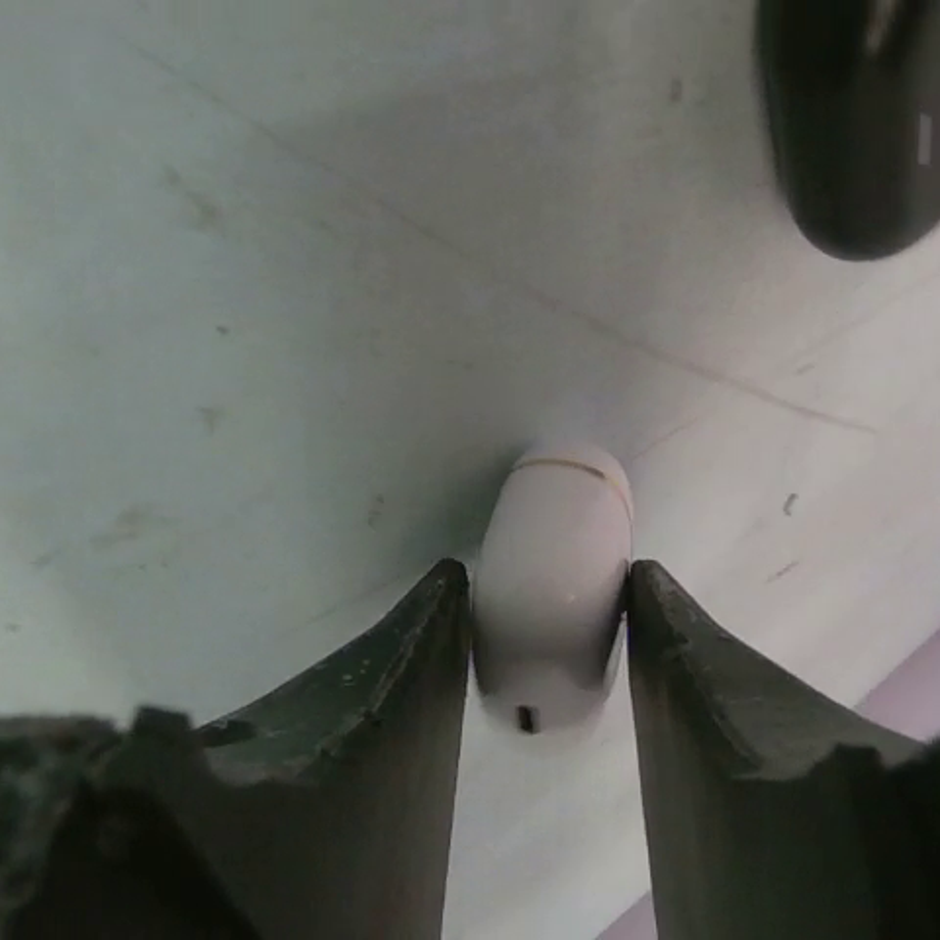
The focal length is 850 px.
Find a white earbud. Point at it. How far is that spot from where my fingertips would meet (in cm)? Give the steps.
Where the fingertips would meet: pixel (543, 573), depth: about 14.9 cm
White earbud: pixel (555, 557), depth: about 12.8 cm
Ahead = object depth - fingertip depth = 12.8 - 14.9 = -2.1 cm
Right of the fingertips: about 0.2 cm
Down from the fingertips: about -0.5 cm
Straight-line distance = sqrt(ahead^2 + right^2 + down^2) = sqrt((-2.1)^2 + 0.2^2 + (-0.5)^2) = 2.2 cm
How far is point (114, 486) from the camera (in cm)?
9.8
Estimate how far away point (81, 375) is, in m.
0.087
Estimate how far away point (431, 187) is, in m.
0.102
